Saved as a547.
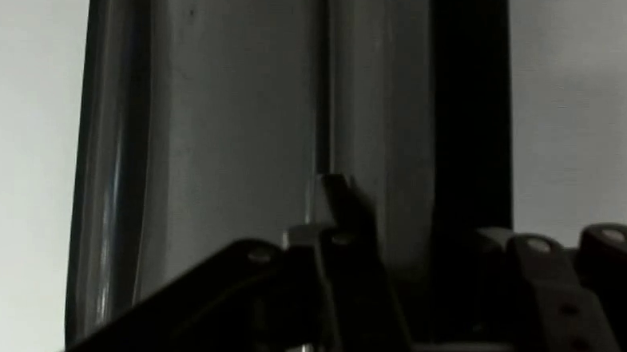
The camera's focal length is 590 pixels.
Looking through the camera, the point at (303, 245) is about 0.133 m away.
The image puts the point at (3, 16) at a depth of 0.522 m.
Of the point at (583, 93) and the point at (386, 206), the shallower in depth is the point at (386, 206).
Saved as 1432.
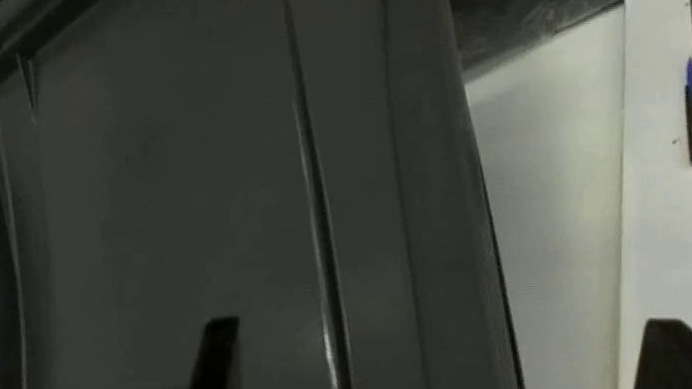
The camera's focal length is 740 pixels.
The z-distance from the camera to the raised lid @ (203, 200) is 0.432 m.
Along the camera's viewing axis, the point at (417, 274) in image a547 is 0.125 m out.
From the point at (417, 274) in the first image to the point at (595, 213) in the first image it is 0.307 m.
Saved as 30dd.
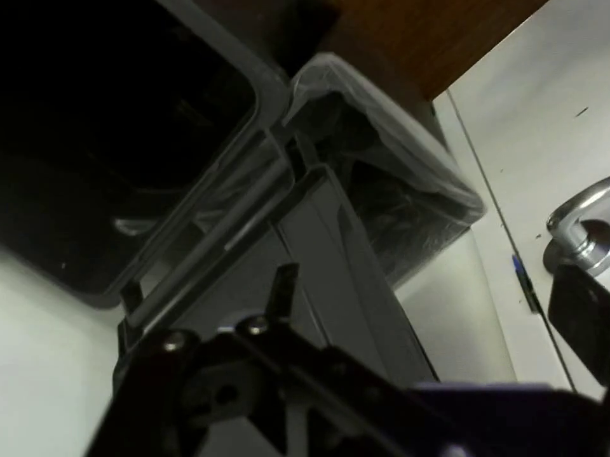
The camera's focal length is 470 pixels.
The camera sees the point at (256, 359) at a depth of 0.106 m.
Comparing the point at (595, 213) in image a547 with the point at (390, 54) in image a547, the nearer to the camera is the point at (390, 54) in image a547.
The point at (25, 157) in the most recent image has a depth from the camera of 0.781 m.
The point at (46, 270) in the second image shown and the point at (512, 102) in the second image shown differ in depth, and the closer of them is the point at (46, 270) in the second image shown.
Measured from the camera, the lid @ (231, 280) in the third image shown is 0.579 m away.
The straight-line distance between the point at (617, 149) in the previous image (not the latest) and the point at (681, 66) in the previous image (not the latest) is 0.081 m.
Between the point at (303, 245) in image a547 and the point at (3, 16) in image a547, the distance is 0.513 m.
